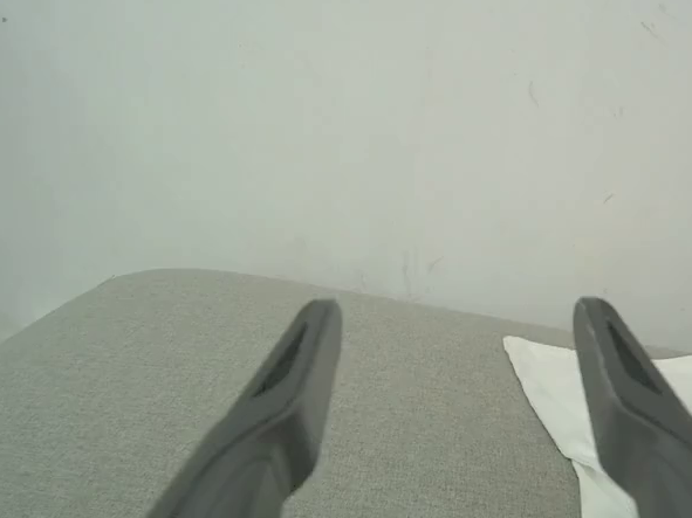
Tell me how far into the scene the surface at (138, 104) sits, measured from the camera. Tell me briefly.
Approximately 76.4 centimetres.
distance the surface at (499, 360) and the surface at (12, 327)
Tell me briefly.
Straight line: 76.8 centimetres.
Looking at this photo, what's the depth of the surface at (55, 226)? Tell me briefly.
86.6 centimetres.
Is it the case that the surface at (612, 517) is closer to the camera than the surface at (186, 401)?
yes
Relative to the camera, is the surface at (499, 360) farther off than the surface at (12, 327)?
no
